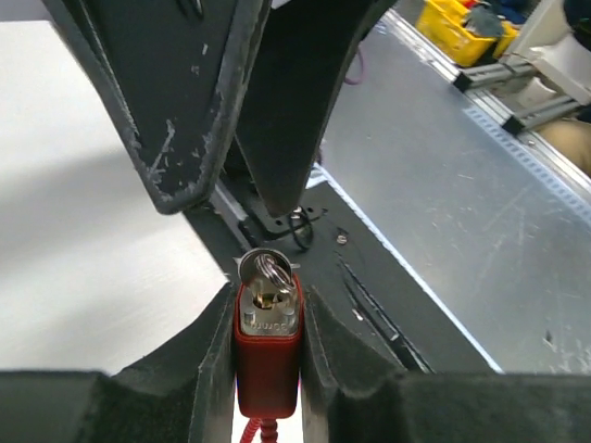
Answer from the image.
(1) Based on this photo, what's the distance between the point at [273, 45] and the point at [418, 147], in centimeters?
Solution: 42.9 cm or so.
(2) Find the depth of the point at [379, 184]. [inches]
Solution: 19.0 in, roughly.
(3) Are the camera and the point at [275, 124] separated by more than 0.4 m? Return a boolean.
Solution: False
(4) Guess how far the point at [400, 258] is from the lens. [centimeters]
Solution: It's 41.7 cm away.
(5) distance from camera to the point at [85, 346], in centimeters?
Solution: The point at [85, 346] sits about 26.9 cm away.
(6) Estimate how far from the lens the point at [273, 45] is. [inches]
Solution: Looks like 6.5 in.
